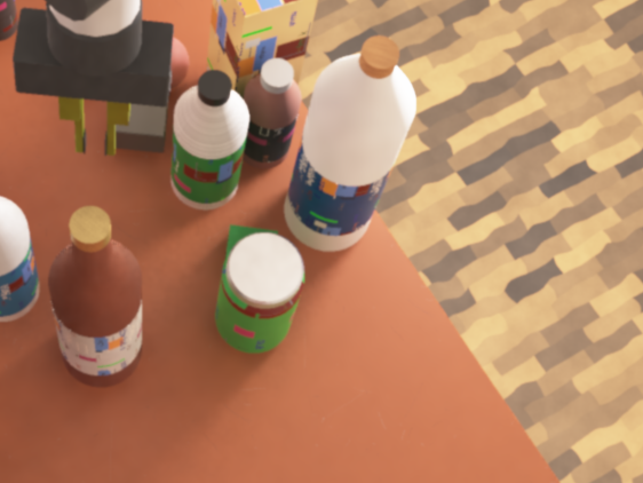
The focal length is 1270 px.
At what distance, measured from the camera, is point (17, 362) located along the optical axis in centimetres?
119.3

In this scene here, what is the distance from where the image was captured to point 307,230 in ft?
4.094

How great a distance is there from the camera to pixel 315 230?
1.238 meters

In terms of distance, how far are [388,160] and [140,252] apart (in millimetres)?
286

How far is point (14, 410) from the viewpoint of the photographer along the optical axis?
3.854 feet

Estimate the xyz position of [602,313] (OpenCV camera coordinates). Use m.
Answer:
(0.484, 0.123, 2.203)

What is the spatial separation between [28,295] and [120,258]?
0.691 ft

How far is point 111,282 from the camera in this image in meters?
0.999

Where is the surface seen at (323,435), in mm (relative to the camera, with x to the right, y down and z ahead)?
(2, 184, 1205)

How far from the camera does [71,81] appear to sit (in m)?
0.934

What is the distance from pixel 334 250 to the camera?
1276 millimetres

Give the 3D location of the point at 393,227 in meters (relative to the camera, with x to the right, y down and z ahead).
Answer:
(0.124, -0.025, 2.213)

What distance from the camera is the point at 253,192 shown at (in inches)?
50.85

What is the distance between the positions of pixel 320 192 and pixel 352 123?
0.127 m

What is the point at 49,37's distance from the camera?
908mm

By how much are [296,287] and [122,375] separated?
19.9 cm
